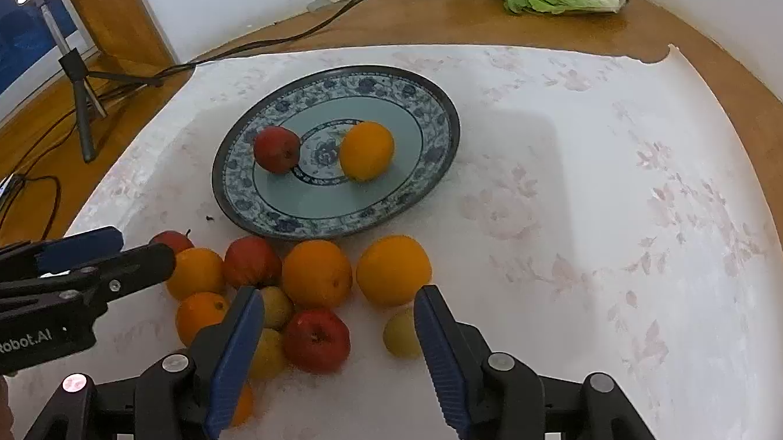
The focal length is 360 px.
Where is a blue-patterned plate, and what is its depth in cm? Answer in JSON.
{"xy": [433, 108], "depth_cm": 24.4}
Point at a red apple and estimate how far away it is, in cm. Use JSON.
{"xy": [276, 150], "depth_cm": 23.1}
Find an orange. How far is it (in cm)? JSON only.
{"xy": [367, 150], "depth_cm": 21.0}
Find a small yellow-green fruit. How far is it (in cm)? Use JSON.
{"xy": [400, 333], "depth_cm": 14.8}
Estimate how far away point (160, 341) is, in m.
0.19
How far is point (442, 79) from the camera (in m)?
0.29
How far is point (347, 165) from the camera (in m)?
0.21
